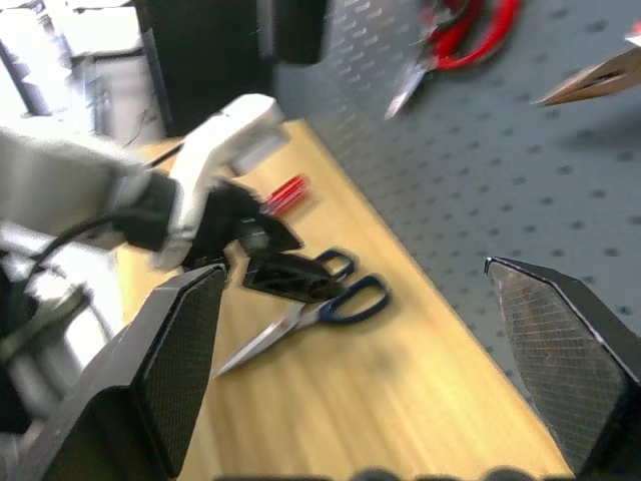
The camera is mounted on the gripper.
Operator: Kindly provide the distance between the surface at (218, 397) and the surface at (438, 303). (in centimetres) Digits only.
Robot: 19.8
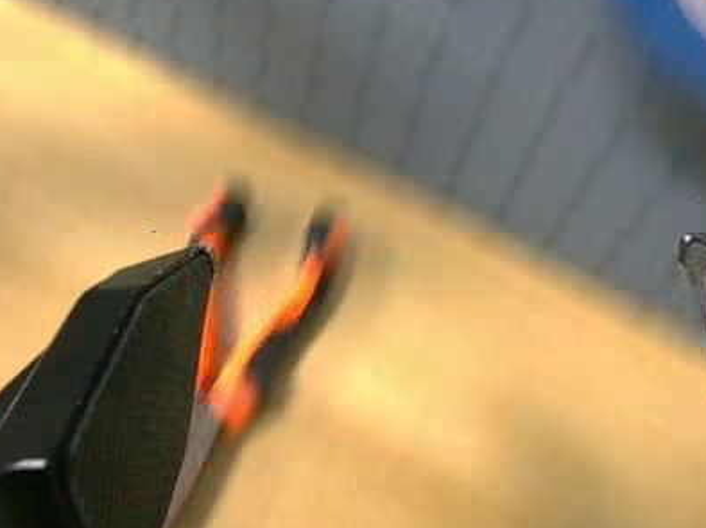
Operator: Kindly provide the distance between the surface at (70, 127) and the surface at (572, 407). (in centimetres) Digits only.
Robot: 21.8
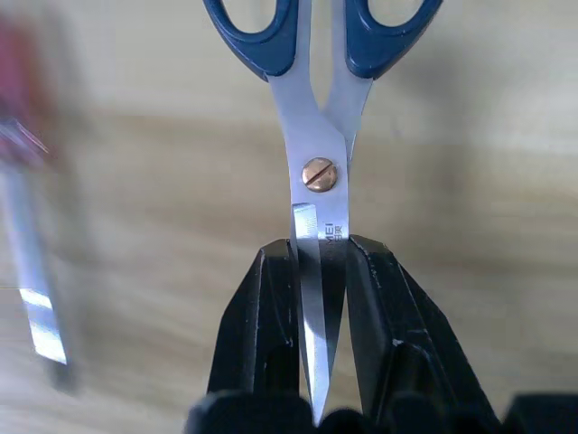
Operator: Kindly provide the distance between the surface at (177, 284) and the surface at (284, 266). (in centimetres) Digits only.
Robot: 8.4
